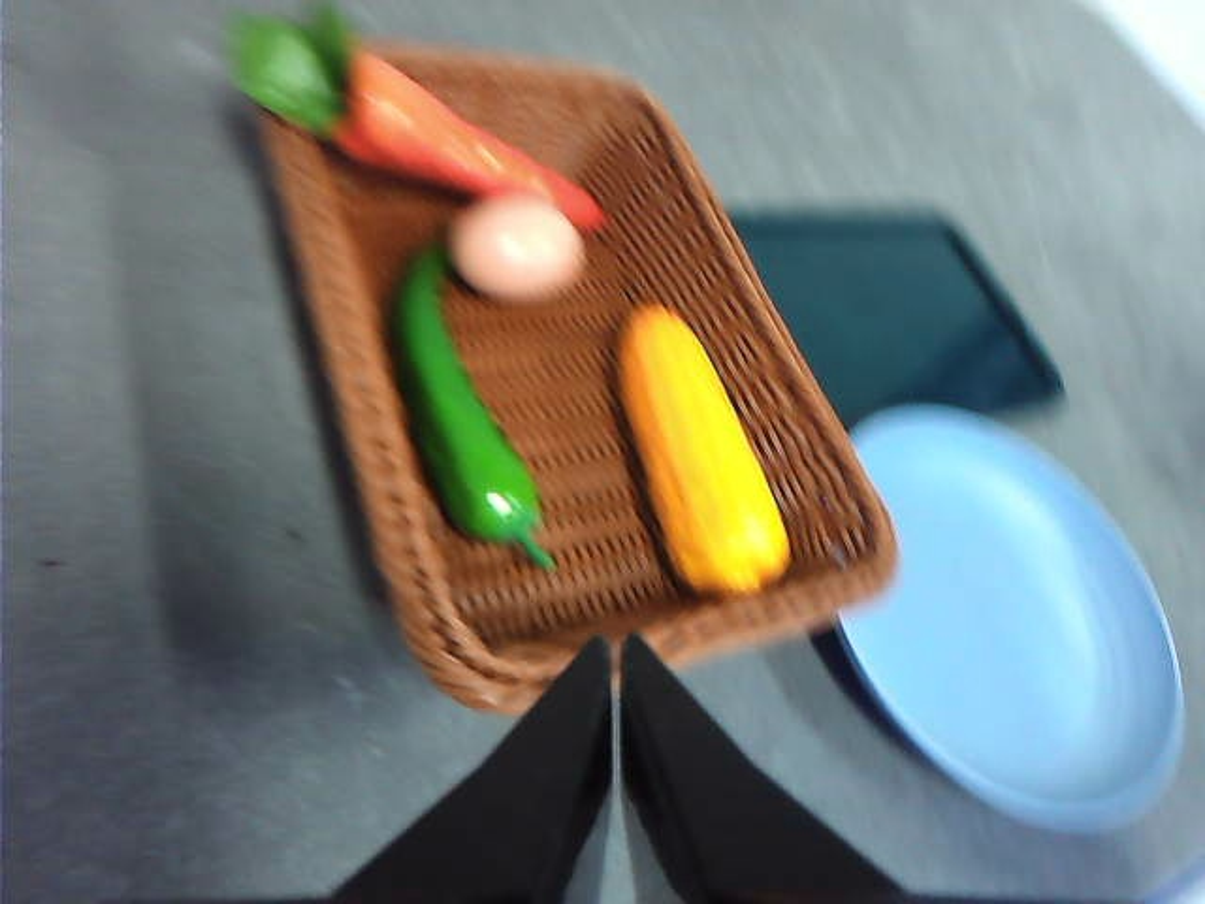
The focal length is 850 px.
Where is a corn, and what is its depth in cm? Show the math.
Location: (712, 500)
Opposite edges: (644, 467), (744, 433)
Size in pixels = √((744 − 644)² + (467 − 433)²) = 106 px
Physical size ≈ 4.4 cm
Depth = focal length × physical size ÷ size in pixels = 850 × 4.4 ÷ 106 = 35.3 cm
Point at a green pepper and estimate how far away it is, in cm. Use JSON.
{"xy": [482, 481], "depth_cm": 30.8}
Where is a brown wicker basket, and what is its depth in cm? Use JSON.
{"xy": [492, 622], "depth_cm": 31.6}
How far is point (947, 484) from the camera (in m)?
0.456
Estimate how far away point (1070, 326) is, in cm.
59.0
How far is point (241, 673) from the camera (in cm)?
28.6
